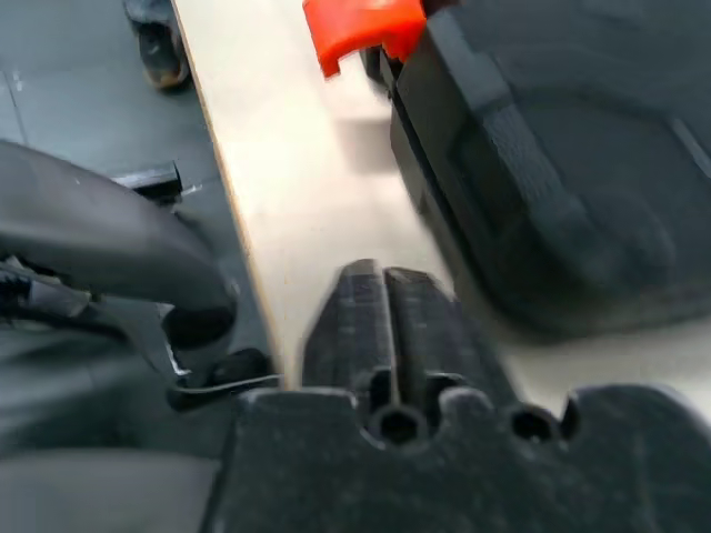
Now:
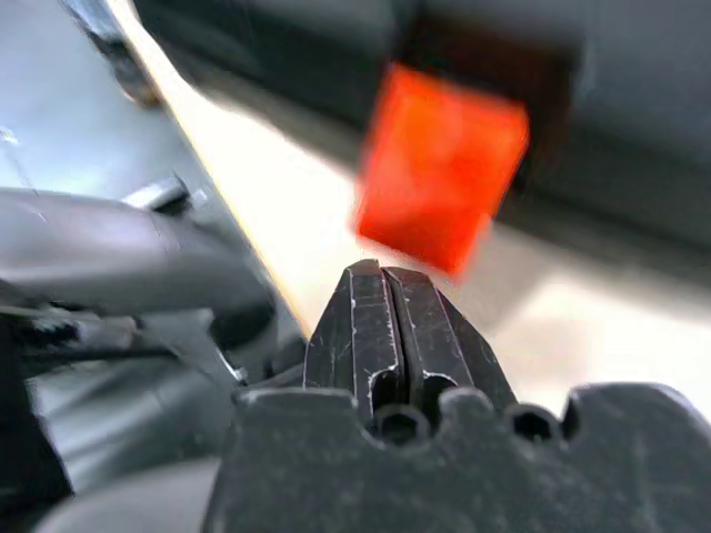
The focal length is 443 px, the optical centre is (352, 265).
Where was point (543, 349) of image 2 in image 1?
hidden
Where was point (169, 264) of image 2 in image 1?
[146, 248]
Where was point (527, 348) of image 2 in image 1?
hidden
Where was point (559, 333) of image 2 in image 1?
hidden
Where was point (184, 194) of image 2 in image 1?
[178, 187]
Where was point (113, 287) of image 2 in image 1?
[87, 255]
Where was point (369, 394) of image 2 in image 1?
on the gripper
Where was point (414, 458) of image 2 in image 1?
on the gripper
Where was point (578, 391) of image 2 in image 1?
on the gripper
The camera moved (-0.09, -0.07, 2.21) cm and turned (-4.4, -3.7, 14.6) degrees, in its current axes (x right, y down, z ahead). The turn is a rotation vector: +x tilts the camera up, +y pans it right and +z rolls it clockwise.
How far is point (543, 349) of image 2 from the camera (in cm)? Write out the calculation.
In image 1: hidden, so can't triangulate
Estimated depth: about 12.8 cm
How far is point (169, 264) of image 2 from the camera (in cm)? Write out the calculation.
In image 1: (146, 248)
Lens distortion: small
Without the rotation = (146, 248) rotated by (4.4, 3.7, -14.6) degrees = (177, 263)
Disparity in x = 177 - 169 = 8 px, too small to triangulate
Estimated depth: about 39.9 cm
